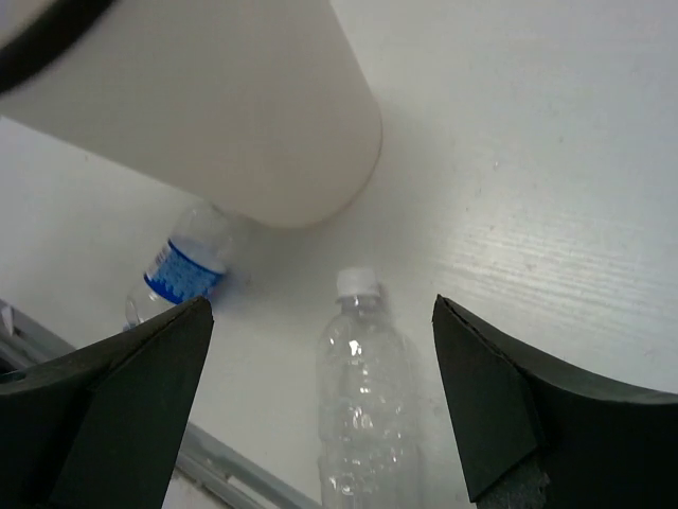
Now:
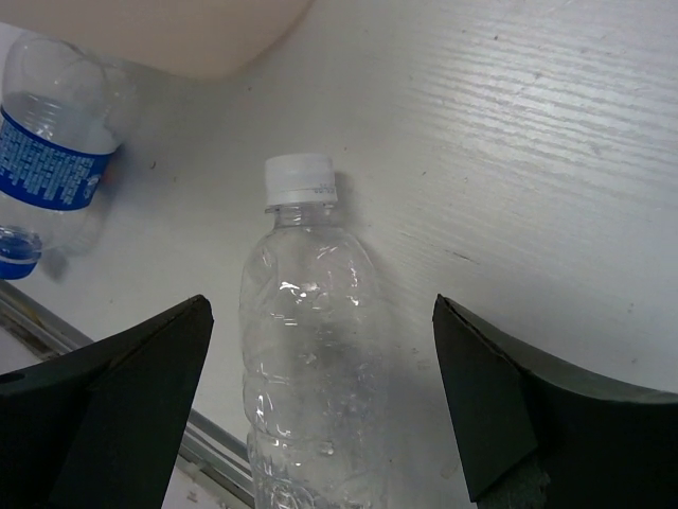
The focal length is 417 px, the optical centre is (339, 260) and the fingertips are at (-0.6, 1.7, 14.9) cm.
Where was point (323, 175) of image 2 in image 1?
[372, 280]
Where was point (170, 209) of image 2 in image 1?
[259, 313]
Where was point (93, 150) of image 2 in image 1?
[214, 269]
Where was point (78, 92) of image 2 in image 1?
[211, 236]
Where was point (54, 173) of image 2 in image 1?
[192, 283]
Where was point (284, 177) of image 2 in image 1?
[349, 281]
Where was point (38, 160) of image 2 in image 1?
[186, 275]
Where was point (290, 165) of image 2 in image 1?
[353, 274]
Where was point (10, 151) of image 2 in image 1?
[170, 268]
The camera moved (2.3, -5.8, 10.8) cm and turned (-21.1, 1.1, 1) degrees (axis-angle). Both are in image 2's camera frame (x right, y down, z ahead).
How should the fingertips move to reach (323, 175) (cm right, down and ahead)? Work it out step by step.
Match in image 1: (372, 280)
Lens distortion: small
Without the rotation = (372, 280) rotated by (21.1, -1.1, -1) degrees = (364, 121)
Disparity in y = 121 - 175 = -54 px
Pixels from centre = 121 - 260 = -139 px
Depth = (focal length * move down - pixels from centre * move ahead) / disparity = (417 * (-5.8) - (-139) * 10.8) / (-54) = (-2418.6 - (-1501.2)) / (-54) = -917.4 / (-54) = 17.0 cm
Right of the camera = (x - centre x) * depth / focal length = (323 - 339) * 17.0 / 417 = -0.7 cm
Down from the camera = (y - centre y) * depth / focal length = (175 - 260) * 17.0 / 417 = -3.5 cm
Offset = (right, down, depth) - fingertips = (-0.7, -3.5, 17.0) - (-0.6, 1.7, 14.9) = (-0.1, -5.2, 2.1) cm
Between the fingers? no
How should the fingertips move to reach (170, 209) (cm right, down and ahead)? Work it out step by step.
Match in image 1: (259, 313)
Lens distortion: small
Without the rotation = (259, 313) rotated by (21.1, -1.1, -1) degrees = (248, 159)
Disparity in x = 248 - 170 = 78 px
Pixels from centre = 248 - 339 = -91 px
Depth = (focal length * move right - pixels from centre * move ahead) / disparity = (417 * 2.3 - (-91) * 10.8) / 78 = (959.1 - (-982.8)) / 78 = 1941.9 / 78 = 24.9 cm
Right of the camera = (x - centre x) * depth / focal length = (170 - 339) * 24.9 / 417 = -10.1 cm
Down from the camera = (y - centre y) * depth / focal length = (209 - 260) * 24.9 / 417 = -3.0 cm
Offset = (right, down, depth) - fingertips = (-10.1, -3.0, 24.9) - (-0.6, 1.7, 14.9) = (-9.5, -4.7, 10.0) cm
Between the fingers? no
